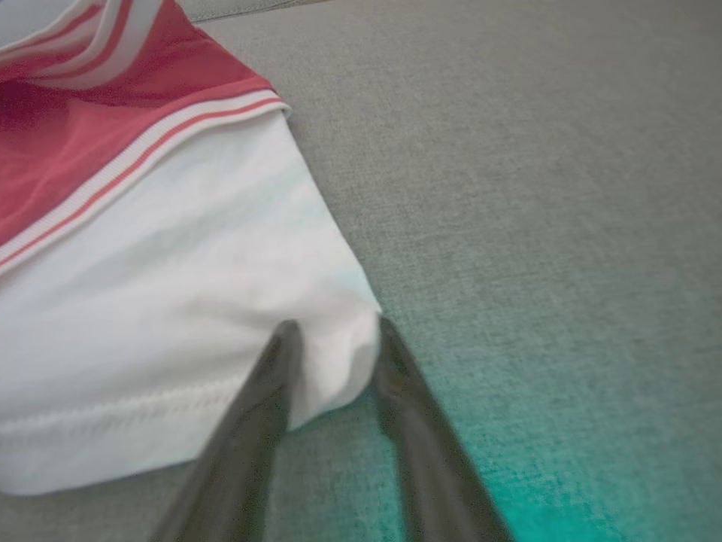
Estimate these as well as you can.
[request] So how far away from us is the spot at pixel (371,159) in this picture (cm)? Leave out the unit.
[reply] 14.3
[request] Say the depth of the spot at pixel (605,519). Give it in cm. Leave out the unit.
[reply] 7.8
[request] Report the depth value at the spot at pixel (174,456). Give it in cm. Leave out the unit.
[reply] 8.0
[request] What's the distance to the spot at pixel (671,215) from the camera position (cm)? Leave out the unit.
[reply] 12.6
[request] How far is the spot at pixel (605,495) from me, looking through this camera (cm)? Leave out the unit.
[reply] 8.0
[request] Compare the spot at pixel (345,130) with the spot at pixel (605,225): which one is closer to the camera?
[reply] spot at pixel (605,225)
